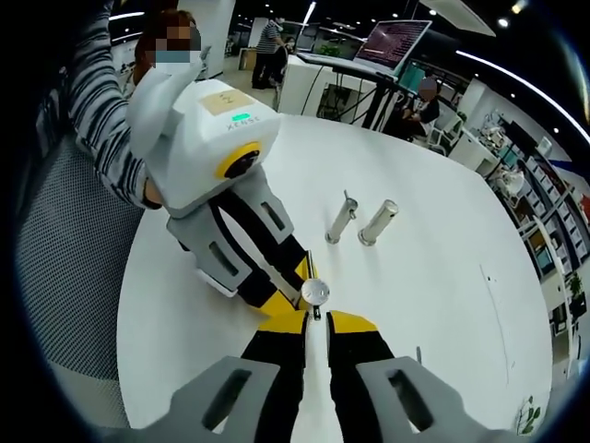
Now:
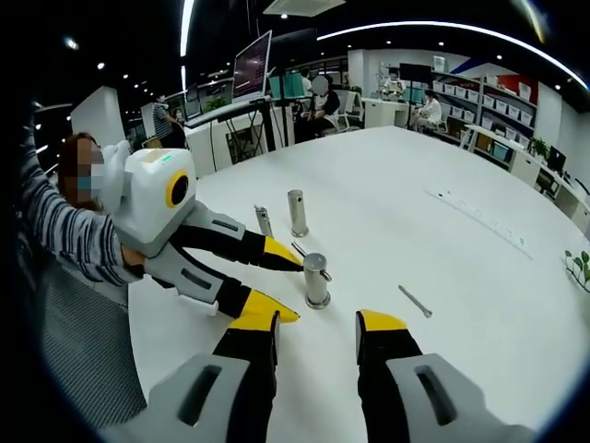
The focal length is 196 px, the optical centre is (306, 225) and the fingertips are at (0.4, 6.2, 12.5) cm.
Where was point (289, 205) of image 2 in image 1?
[377, 211]
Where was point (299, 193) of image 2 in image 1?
[395, 208]
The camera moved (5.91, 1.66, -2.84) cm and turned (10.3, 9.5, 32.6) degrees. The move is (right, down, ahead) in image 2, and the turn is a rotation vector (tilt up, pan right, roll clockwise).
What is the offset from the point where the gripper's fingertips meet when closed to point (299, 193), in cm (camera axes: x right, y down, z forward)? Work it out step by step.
Same point in image 1: (395, 208)
Lens distortion: too large to triangulate
Depth ≈ 24.3 cm
Right of the camera = (x - centre x) * depth / focal length = (299 - 306) * 24.3 / 196 = -0.9 cm
Down from the camera = (y - centre y) * depth / focal length = (193 - 225) * 24.3 / 196 = -4.0 cm
From the fingertips = (right, down, depth) - fingertips = (-0.9, -4.0, 24.3) - (0.4, 6.2, 12.5) = (-1.3, -10.2, 11.8) cm
Between the fingers? no
